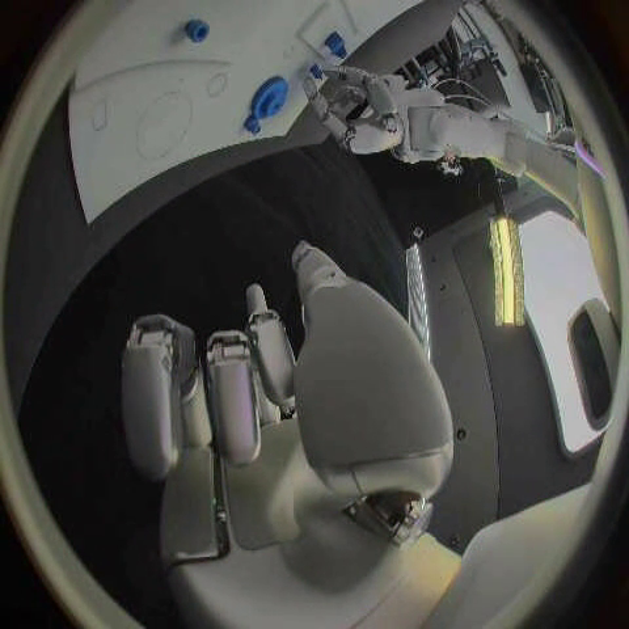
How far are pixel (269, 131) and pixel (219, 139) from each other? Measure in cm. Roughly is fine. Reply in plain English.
Roughly 13 cm.
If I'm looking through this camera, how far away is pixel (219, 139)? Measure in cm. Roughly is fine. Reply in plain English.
Pixel (219, 139) sits about 18 cm away.
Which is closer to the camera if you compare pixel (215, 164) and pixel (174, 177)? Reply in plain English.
Pixel (174, 177) is nearer the lens.
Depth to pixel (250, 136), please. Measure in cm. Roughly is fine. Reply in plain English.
Somewhere near 24 cm.
